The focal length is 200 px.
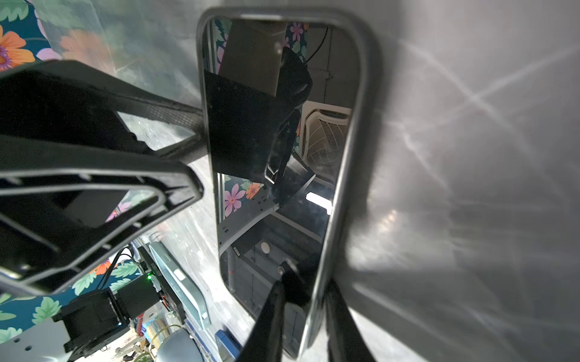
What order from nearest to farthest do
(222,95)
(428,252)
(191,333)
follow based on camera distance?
1. (428,252)
2. (222,95)
3. (191,333)

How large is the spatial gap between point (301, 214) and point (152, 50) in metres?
0.139

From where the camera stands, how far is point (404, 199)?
60mm

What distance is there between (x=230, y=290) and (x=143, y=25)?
0.166 metres

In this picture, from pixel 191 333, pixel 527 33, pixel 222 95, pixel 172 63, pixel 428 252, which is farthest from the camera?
pixel 191 333

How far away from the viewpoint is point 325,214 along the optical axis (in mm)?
74

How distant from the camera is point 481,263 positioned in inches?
2.09

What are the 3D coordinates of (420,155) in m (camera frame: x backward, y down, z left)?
(-0.053, -0.005, -0.031)

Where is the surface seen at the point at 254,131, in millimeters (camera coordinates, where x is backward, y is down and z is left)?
(-81, -17, 19)

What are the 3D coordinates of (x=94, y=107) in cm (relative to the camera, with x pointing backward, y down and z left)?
(-9.5, -3.0, 9.8)

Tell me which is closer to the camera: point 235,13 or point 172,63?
point 235,13

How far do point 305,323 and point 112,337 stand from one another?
0.473 metres

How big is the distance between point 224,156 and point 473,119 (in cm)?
9.0

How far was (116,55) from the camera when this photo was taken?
0.575 feet

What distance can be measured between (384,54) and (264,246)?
0.288ft

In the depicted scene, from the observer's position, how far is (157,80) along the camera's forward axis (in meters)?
0.140

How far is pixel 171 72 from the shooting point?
12.3cm

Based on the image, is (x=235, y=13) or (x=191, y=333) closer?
(x=235, y=13)

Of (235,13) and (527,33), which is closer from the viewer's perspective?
(527,33)

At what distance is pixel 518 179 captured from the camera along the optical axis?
43mm

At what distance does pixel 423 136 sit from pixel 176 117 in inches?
4.38

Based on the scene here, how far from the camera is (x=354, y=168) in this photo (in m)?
0.065

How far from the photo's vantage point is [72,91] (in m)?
0.088
